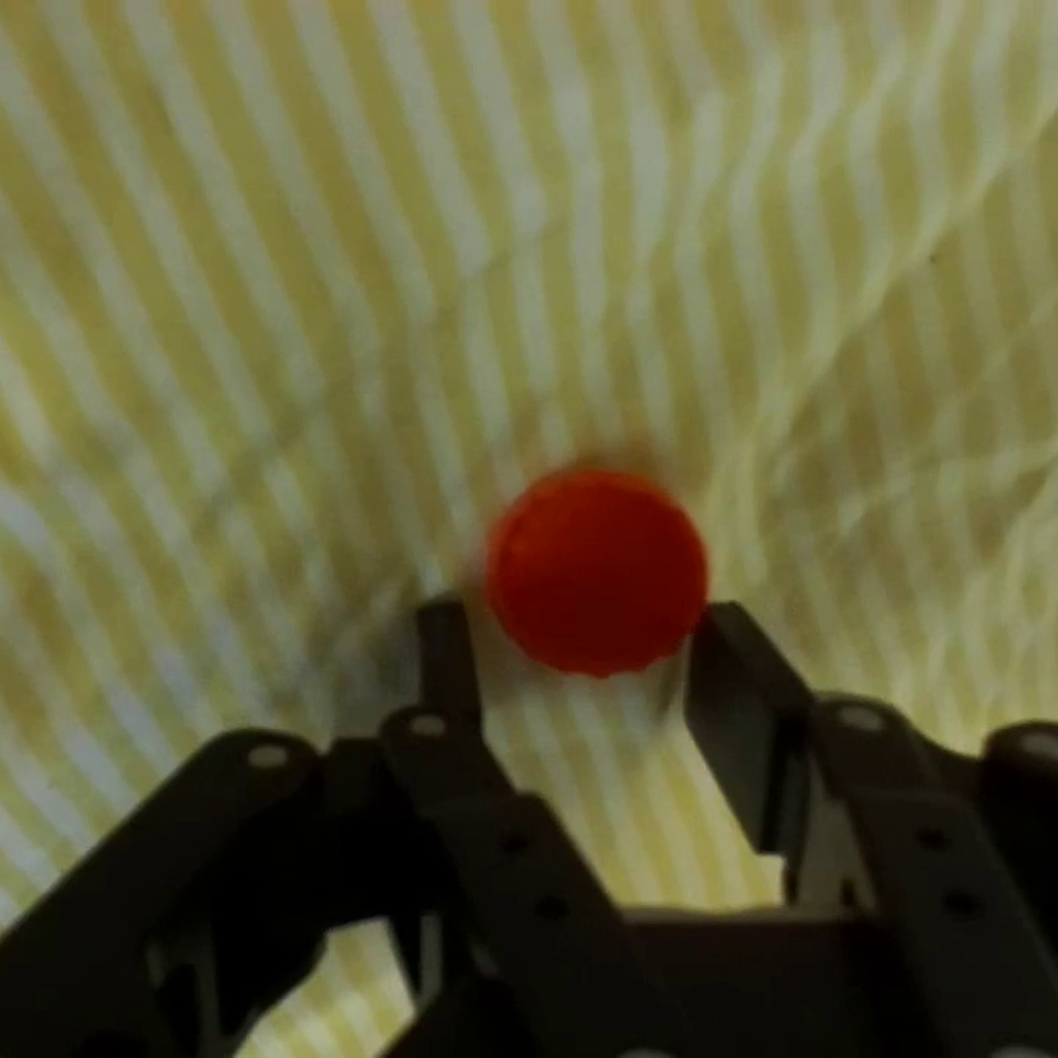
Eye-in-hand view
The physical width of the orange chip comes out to 35 mm.
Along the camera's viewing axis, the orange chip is 157 mm out.
